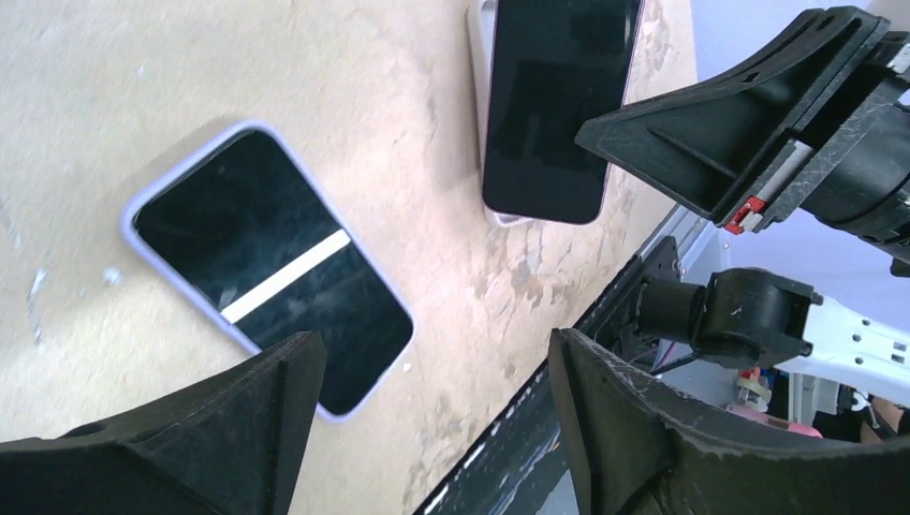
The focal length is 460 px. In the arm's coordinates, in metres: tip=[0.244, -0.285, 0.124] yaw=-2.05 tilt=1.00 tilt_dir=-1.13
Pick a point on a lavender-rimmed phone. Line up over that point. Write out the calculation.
Lavender-rimmed phone: pixel (235, 225)
Going straight down, the gripper lands at: (296, 297)
Gap right in the picture ≈ -0.027 m
Gap up in the picture ≈ 0.035 m
Picture right, in the arm's axes = (cos(yaw), sin(yaw)) = (cos(-2.05), sin(-2.05)) = (-0.461, -0.887)
Picture up, in the arm's axes = (-sin(yaw), cos(yaw)) = (0.887, -0.461)
Move = gap right × picture right + gap up × picture up = -0.027 × (-0.461, -0.887) + 0.035 × (0.887, -0.461) = (0.043, 0.008) m
New position = tip + move = (0.244, -0.285) + (0.043, 0.008) = (0.287, -0.277) m
Length of the move = √(0.043² + 0.008²) = 0.044 m
Lined up to begin with (within 0.02 m)? 0.044 ≥ 0.02, so no
